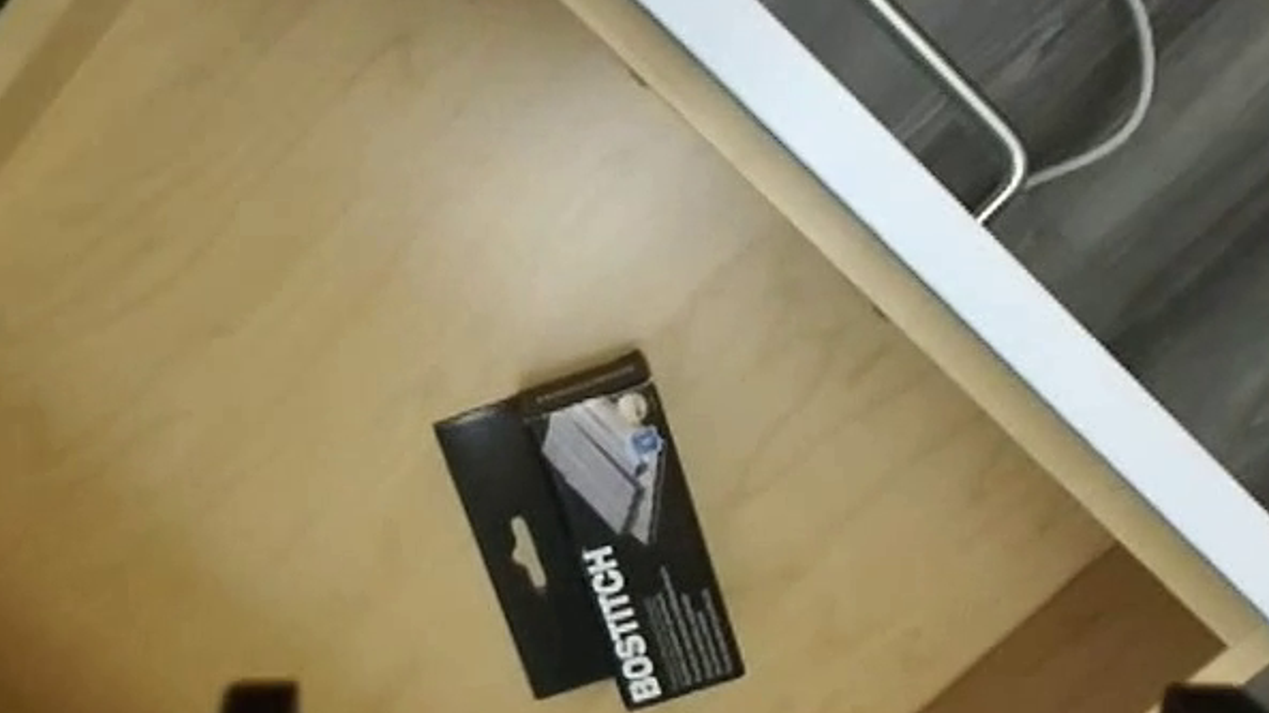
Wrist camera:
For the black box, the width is 75 millimeters.
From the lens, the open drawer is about 503 millimeters away.
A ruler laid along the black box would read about 115 millimeters.
